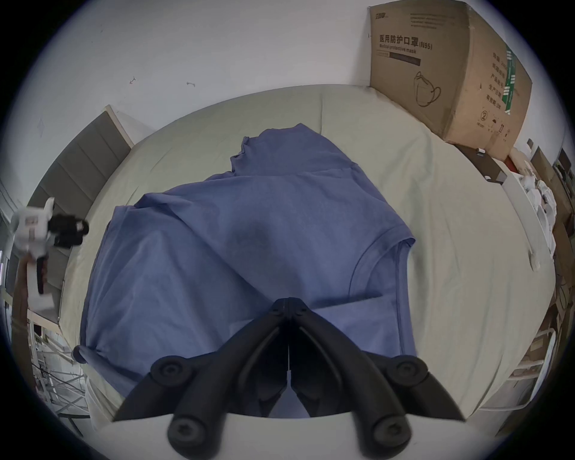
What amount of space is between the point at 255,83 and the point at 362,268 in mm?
954

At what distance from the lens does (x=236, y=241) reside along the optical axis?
0.203m

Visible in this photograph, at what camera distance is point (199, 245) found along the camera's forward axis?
214 millimetres

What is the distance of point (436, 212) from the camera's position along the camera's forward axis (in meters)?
0.197

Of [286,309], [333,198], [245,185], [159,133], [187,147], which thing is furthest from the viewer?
[159,133]

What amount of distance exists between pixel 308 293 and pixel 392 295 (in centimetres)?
9.5

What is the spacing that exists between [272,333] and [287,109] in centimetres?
56.2

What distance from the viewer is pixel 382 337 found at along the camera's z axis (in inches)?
5.21

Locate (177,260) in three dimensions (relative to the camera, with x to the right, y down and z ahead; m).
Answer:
(-0.155, 0.042, 0.205)

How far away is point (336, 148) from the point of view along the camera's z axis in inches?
11.28

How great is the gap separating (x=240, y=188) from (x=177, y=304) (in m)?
0.185

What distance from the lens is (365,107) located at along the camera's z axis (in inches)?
16.39

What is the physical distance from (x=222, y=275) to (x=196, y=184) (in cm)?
17.7

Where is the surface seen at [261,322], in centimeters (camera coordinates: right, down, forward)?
(-1.3, 4.7, 7.7)

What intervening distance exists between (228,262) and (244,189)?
0.110 metres

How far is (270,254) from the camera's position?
191 mm

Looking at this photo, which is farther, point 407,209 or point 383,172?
point 383,172

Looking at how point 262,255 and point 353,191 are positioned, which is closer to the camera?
point 262,255

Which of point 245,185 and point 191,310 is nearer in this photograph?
point 191,310

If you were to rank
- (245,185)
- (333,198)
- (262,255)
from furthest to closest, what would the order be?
(245,185) → (333,198) → (262,255)

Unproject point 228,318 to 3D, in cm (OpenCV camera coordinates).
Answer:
(-6.6, 9.8, 16.6)

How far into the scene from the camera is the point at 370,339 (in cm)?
13.3

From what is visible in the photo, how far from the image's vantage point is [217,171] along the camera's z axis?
31.0cm
